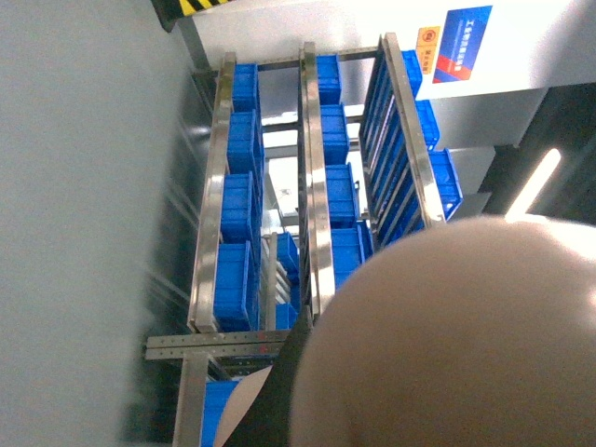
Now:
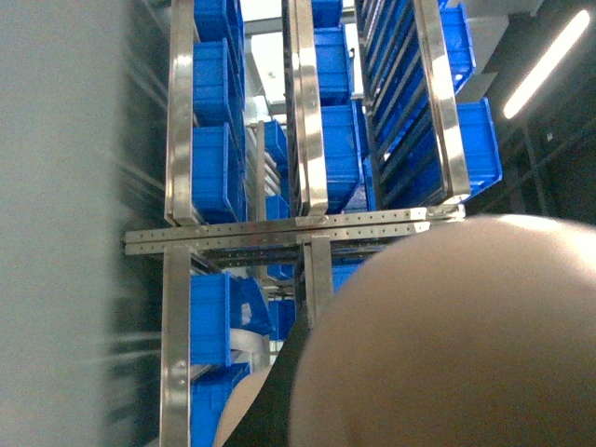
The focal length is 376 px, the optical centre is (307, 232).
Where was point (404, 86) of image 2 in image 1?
[403, 210]
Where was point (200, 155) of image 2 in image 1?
[224, 269]
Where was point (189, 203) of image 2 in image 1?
[210, 311]
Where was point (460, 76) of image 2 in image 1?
[450, 205]
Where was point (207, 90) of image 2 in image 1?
[233, 213]
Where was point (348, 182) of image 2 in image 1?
hidden
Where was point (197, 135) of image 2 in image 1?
[222, 251]
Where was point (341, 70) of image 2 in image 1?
[348, 198]
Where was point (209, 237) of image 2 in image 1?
[225, 345]
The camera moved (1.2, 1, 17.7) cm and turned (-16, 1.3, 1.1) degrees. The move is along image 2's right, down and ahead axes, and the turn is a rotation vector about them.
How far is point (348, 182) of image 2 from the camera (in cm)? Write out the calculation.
In image 1: hidden, so can't triangulate
Depth by eye ≈ 155.7 cm
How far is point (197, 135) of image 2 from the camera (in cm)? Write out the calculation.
In image 1: (222, 251)
Lens distortion: small
Without the rotation = (222, 251) rotated by (16, -1.3, -1.1) degrees = (210, 146)
Disparity in x = 210 - 197 = 13 px
Pixels from centre = 210 - 307 = -97 px
Depth = (focal length * move right - pixels from centre * move ahead) / disparity = (376 * 1.2 - (-97) * 17.7) / 13 = (451.2 - (-1716.9)) / 13 = 2168.1 / 13 = 166.8 cm
